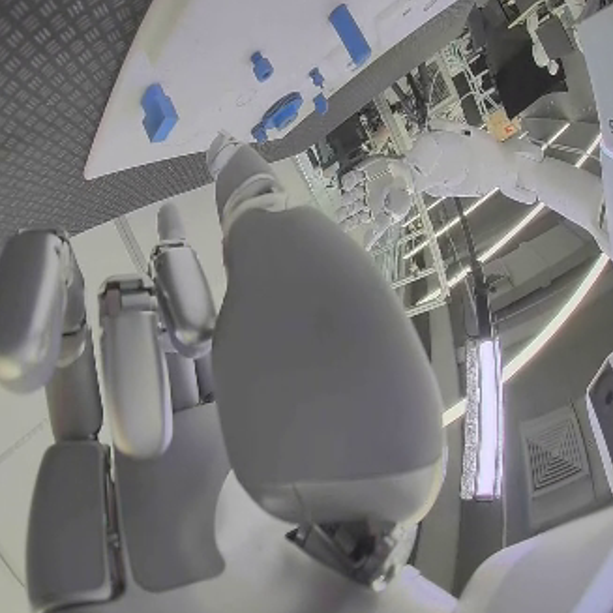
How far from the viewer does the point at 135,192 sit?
0.254m

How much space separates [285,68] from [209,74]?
0.331 feet

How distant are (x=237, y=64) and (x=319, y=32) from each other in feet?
0.261

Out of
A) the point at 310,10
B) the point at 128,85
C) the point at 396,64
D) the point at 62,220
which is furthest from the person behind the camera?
the point at 396,64

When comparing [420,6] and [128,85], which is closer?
[128,85]

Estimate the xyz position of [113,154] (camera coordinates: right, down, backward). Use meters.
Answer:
(-0.153, -0.096, -0.146)

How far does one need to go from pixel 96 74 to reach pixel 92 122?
42 mm

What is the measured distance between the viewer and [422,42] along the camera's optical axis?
0.396 m

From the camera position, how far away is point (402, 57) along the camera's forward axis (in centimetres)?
42.4

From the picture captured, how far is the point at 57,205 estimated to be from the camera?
0.145m

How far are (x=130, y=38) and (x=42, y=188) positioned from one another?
12.9 cm

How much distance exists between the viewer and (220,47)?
116 mm

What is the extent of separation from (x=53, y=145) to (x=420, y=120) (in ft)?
3.222

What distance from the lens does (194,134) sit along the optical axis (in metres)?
0.211

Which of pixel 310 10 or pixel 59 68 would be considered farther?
pixel 310 10

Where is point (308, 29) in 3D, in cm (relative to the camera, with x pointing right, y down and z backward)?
(1.2, -16.9, -14.9)

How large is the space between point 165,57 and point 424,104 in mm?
937

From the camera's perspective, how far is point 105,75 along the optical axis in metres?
0.085

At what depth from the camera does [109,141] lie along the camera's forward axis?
5.04 inches

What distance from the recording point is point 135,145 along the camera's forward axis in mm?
160

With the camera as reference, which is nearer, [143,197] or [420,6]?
[420,6]

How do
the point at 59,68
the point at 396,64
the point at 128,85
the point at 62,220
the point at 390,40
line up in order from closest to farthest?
the point at 59,68 → the point at 128,85 → the point at 62,220 → the point at 390,40 → the point at 396,64

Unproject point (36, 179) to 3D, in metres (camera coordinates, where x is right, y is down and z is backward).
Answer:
(-0.191, -0.067, -0.100)
